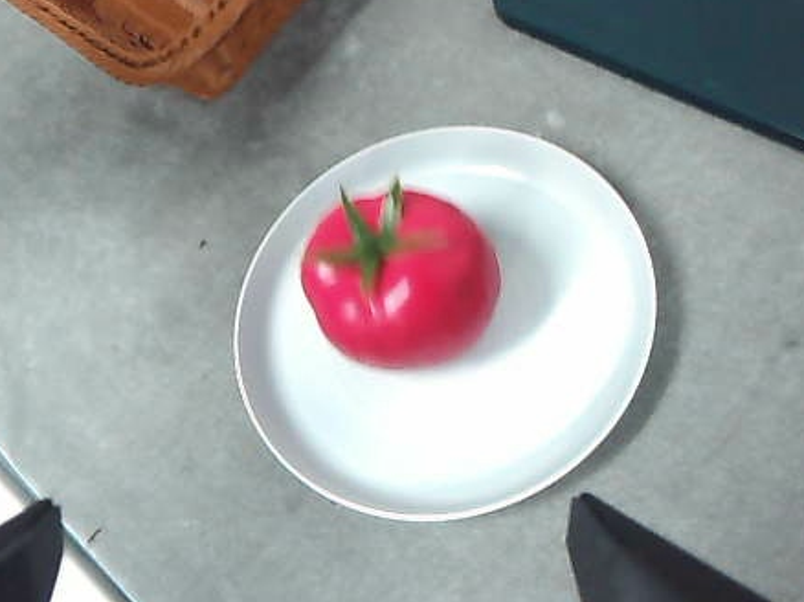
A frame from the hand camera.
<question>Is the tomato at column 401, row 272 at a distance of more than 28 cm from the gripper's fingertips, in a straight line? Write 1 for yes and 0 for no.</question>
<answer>0</answer>
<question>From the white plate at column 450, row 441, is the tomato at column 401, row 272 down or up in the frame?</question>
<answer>up</answer>
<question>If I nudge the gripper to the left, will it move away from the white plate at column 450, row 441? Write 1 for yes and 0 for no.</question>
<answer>1</answer>
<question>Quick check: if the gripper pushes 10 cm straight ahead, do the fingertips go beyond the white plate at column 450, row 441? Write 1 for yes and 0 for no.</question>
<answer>0</answer>
